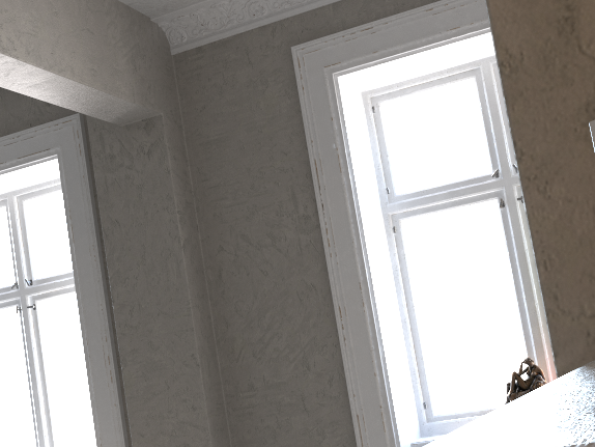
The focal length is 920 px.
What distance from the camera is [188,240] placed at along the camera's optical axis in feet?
15.7

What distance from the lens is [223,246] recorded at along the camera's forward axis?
4835mm

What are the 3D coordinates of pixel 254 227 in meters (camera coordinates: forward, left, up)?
(4.77, 0.22, -0.02)

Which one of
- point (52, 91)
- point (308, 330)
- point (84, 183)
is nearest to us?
point (52, 91)

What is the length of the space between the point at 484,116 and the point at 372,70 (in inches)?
25.0

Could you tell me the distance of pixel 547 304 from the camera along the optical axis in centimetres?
87

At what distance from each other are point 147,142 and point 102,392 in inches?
54.9

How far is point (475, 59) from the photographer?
474 centimetres

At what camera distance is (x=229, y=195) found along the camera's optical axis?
15.9 ft

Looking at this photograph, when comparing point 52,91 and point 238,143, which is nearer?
point 52,91

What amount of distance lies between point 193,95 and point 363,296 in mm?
1455

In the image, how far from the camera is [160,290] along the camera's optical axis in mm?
4732

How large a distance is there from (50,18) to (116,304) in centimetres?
152

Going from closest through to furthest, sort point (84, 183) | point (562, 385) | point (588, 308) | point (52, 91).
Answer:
point (562, 385) → point (588, 308) → point (52, 91) → point (84, 183)

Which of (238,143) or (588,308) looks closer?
(588,308)

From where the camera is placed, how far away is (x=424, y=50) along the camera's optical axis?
14.7 ft

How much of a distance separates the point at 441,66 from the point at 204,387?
6.68 ft

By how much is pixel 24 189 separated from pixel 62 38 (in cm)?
194

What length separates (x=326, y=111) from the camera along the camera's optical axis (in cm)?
464

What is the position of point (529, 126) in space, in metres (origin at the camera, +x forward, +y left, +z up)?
(0.89, -0.22, 0.09)

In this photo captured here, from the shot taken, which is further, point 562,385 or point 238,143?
point 238,143

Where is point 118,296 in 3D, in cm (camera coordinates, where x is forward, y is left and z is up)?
(483, 94, -38)

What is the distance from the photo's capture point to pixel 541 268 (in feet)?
2.87
